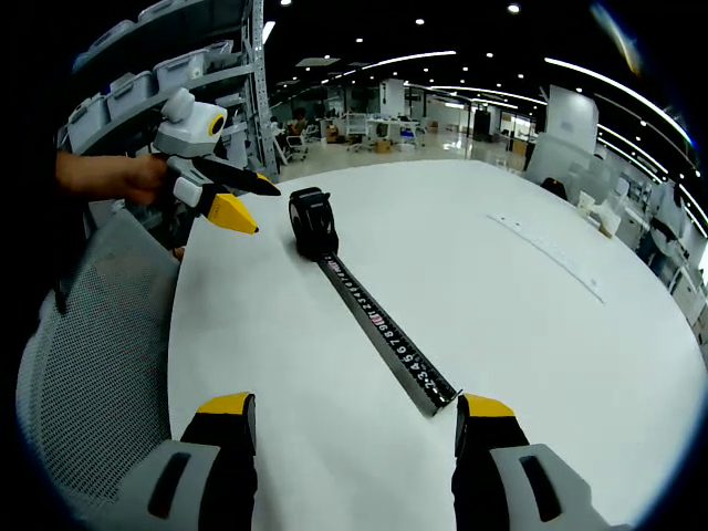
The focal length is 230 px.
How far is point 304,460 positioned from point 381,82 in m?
6.290

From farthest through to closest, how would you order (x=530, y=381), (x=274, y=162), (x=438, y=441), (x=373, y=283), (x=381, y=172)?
(x=274, y=162) > (x=381, y=172) > (x=373, y=283) > (x=530, y=381) > (x=438, y=441)

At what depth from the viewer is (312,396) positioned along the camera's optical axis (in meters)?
0.173

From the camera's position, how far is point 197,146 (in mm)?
179

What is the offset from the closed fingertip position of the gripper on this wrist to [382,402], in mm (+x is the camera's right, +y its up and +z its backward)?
(16, -33, -43)

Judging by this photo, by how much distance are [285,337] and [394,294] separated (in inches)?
4.90

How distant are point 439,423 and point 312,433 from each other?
3.87 inches

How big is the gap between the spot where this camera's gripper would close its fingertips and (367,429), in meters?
0.056

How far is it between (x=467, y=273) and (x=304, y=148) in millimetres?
4697

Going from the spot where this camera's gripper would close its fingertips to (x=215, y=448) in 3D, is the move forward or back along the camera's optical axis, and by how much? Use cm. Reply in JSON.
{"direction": "back", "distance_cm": 7.2}

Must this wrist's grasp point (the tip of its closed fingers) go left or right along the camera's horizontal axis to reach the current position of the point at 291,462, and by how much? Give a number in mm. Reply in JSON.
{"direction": "left", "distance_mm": 52}

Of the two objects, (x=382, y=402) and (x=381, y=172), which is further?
(x=381, y=172)

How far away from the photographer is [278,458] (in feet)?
0.430

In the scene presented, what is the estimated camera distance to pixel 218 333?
0.719ft

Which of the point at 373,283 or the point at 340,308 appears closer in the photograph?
the point at 340,308

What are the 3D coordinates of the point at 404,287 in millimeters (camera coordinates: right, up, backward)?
(54, -5, -266)

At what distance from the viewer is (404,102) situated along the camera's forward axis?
14.086ft

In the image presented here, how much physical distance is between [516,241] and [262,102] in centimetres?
105.3

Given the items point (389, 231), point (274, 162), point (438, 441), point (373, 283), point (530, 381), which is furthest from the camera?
point (274, 162)

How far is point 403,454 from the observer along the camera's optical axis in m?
0.135

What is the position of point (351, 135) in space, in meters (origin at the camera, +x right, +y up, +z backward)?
(-0.136, 3.171, -4.339)

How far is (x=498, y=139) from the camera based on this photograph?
3.989 metres

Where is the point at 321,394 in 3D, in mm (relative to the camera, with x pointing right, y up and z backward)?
(-29, -91, -175)

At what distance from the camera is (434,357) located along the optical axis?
7.73 inches

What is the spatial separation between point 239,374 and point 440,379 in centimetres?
17.6

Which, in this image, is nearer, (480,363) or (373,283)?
(480,363)

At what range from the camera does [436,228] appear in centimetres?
36.8
